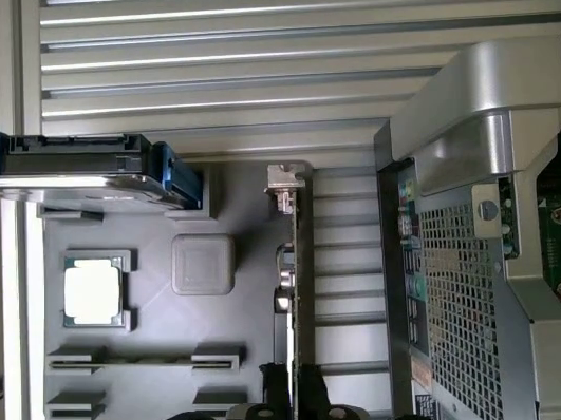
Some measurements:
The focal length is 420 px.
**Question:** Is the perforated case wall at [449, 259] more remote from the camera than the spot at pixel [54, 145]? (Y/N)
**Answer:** Y

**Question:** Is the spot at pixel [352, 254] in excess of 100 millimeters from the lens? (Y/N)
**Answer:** Y

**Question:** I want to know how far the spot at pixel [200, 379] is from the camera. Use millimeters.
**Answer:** Roughly 322 millimeters from the viewpoint.

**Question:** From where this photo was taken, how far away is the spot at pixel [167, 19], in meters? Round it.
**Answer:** Approximately 0.35 meters.

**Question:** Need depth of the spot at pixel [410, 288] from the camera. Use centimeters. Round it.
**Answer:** The spot at pixel [410, 288] sits about 31 centimeters away.

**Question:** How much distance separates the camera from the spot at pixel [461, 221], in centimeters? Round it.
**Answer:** Estimated at 23 centimeters.

